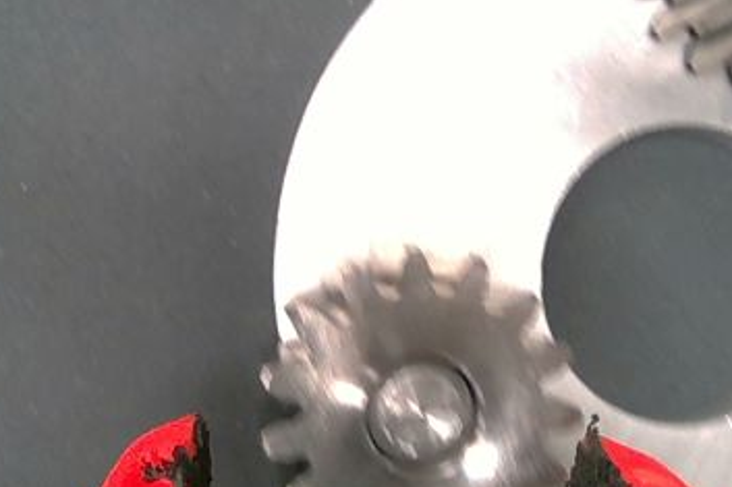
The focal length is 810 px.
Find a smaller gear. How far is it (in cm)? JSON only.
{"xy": [417, 409], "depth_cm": 10.2}
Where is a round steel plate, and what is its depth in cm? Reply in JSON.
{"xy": [469, 148], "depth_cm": 13.4}
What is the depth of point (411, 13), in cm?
13.4
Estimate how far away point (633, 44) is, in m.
0.136
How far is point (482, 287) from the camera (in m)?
0.104
